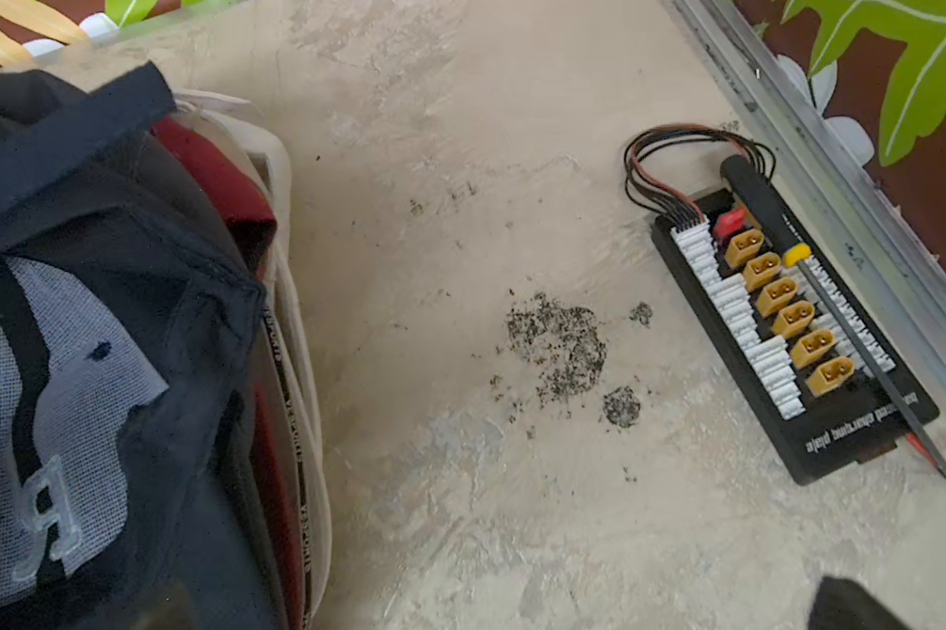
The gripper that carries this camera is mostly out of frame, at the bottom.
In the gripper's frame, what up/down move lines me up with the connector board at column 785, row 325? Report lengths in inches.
down: 2.8 in
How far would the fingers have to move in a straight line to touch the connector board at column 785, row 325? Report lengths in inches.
9.6 in
